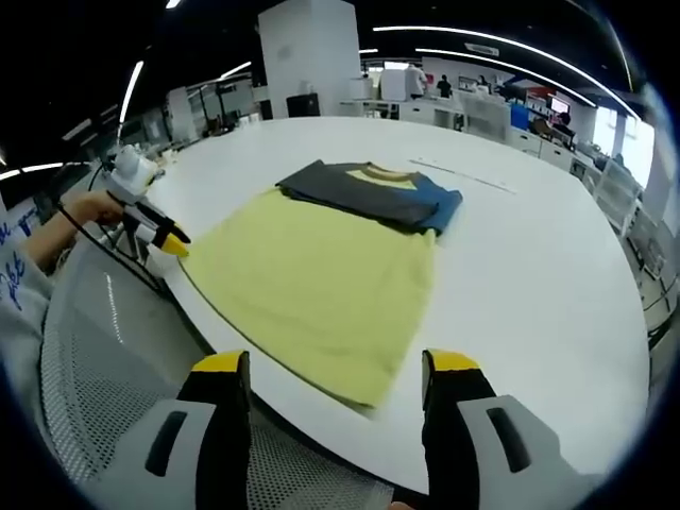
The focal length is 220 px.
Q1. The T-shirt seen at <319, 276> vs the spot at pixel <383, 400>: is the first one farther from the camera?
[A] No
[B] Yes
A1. B

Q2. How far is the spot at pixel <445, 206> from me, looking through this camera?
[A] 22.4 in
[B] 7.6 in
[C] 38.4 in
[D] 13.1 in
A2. D

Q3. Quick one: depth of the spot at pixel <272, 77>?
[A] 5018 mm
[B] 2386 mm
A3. B

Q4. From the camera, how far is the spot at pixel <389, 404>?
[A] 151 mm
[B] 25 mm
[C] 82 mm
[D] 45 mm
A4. A

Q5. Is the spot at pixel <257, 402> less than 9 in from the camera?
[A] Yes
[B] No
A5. A

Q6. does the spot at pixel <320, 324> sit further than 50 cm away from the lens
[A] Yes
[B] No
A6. B

